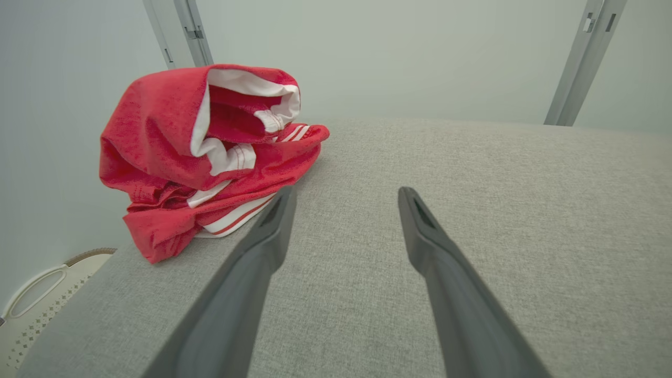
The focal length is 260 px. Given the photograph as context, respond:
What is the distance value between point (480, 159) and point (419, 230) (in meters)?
0.265

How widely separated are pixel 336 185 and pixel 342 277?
11.1cm

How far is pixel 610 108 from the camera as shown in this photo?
0.586 meters

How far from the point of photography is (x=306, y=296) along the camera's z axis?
7.42 inches

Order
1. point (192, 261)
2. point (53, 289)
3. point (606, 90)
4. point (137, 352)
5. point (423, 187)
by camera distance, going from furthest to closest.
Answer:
point (606, 90)
point (53, 289)
point (423, 187)
point (192, 261)
point (137, 352)

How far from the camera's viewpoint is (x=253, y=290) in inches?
2.69

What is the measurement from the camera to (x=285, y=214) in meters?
0.089

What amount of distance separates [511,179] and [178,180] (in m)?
0.316

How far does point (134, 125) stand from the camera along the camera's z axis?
7.76 inches

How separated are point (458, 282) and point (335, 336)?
0.428ft

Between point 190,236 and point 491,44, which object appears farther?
point 491,44

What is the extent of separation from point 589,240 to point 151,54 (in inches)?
35.06

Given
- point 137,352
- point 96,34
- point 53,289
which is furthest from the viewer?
point 96,34

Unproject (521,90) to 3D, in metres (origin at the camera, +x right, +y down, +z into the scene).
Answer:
(0.458, -0.223, 0.618)

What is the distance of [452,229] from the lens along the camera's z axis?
0.722ft

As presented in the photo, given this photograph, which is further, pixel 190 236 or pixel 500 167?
pixel 500 167

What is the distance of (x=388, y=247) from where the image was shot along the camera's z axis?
8.40 inches

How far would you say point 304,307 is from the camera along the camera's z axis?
0.183 meters

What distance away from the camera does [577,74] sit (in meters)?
0.571

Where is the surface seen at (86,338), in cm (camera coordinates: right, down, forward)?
(-19.1, 12.1, 18.3)

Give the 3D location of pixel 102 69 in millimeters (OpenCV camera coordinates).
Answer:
(-505, -242, 530)

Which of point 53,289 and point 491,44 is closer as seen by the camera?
point 53,289

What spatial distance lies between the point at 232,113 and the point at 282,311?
0.172 meters
